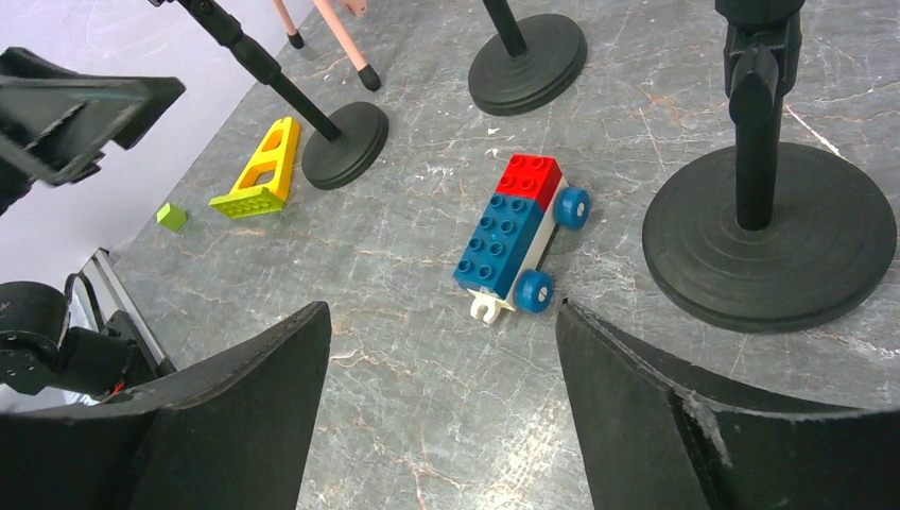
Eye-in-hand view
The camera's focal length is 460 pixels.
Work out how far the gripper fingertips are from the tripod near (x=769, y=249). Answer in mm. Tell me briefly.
Close to 188 mm.
